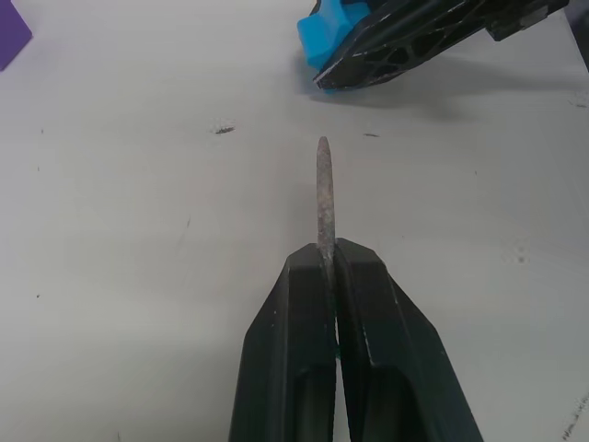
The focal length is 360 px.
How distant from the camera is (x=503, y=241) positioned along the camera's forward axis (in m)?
0.126

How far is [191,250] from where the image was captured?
4.95 inches

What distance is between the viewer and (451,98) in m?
0.160

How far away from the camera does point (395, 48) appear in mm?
132

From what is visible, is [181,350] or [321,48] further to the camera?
[321,48]

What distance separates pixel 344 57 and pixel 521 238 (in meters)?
0.092

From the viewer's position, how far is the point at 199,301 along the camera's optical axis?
117 mm

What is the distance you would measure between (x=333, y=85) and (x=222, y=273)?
0.089 m

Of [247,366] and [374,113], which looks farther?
[374,113]

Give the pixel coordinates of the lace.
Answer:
[323, 197]

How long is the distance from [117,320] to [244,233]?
1.95 inches

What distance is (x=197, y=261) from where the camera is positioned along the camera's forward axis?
12.4 centimetres

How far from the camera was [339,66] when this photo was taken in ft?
0.461

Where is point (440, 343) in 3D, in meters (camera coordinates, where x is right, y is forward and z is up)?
(0.025, 0.063, -0.021)

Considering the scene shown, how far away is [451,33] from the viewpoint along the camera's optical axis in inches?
5.02

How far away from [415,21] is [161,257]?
119 mm

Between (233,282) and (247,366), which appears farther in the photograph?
(233,282)

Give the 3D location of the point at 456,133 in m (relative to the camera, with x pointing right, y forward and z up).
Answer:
(0.068, 0.151, 0.036)
